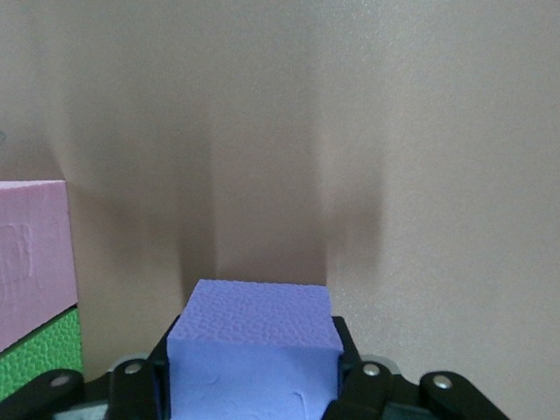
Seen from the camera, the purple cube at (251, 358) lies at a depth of 12.3 cm.
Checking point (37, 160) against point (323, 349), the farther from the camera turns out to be point (37, 160).
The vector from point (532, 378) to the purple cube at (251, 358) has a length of 14.5 cm.
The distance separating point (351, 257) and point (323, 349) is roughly 6.1 cm.
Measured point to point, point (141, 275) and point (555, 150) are 20.0 cm apart.
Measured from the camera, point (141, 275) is 18.6 cm away.
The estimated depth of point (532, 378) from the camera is 17.8 cm.
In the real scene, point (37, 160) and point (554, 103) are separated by 23.9 cm, point to point.
